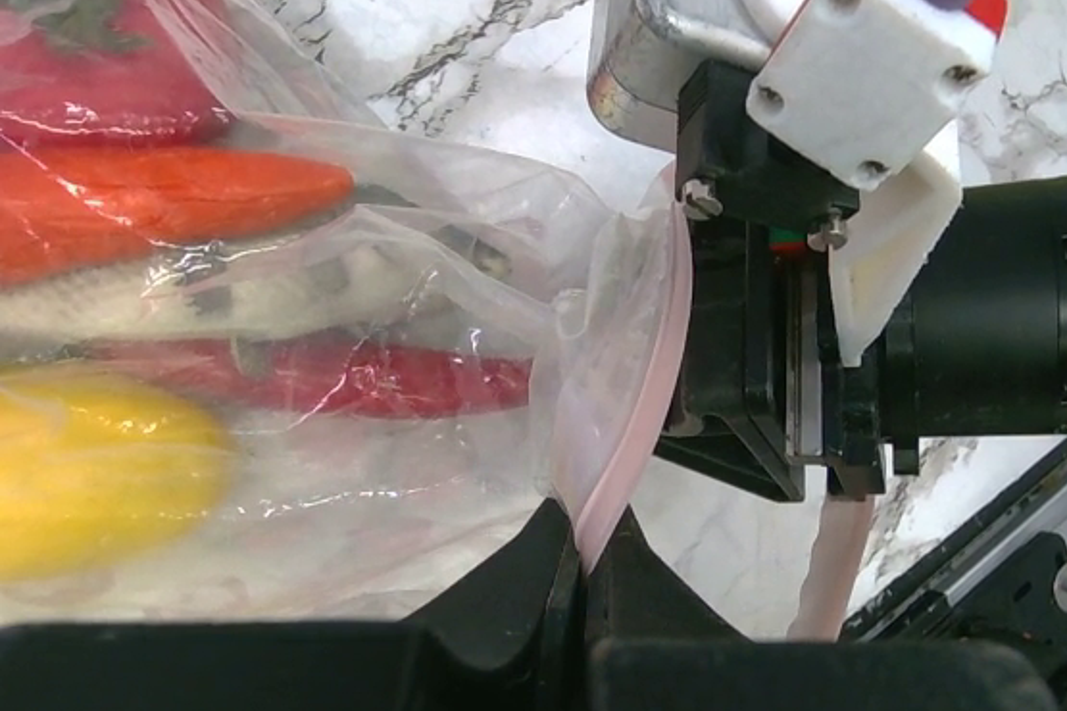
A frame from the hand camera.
Side to side, the width of the red chili at (x=370, y=379) is about 2.7 cm.
In the depth comparison of the red chili at (x=370, y=379) and the orange carrot at (x=79, y=208), the closer one is the orange carrot.
Relative to the camera, the yellow lemon at (x=112, y=465) sits at a depth of 22.8 cm.
